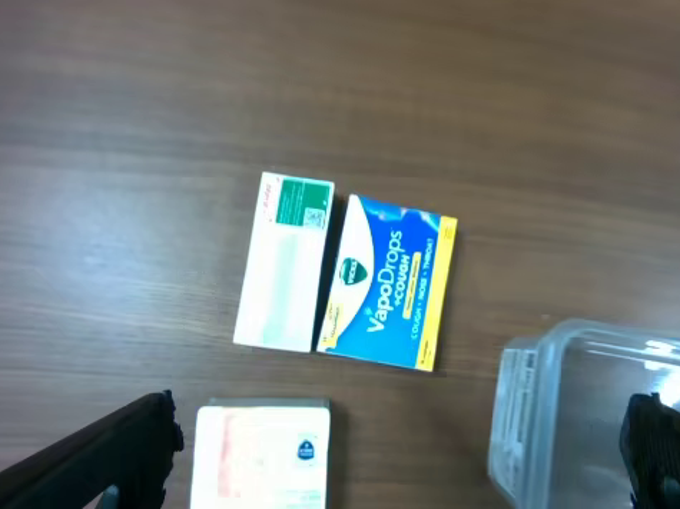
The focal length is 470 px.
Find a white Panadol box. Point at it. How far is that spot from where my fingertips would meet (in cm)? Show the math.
Where the fingertips would meet: at (396, 417), depth ≈ 9.5 cm
White Panadol box: at (275, 320), depth ≈ 30.9 cm
Ahead = object depth - fingertip depth = 30.9 - 9.5 = 21.4 cm
Right of the fingertips ≈ -8.3 cm
Down from the fingertips ≈ 1.2 cm
Total distance = sqrt(ahead^2 + right^2 + down^2) = sqrt(21.4^2 + (-8.3)^2 + 1.2^2) = 23.0 cm
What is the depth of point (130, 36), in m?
0.35
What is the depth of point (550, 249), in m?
0.38
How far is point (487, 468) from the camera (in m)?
0.34
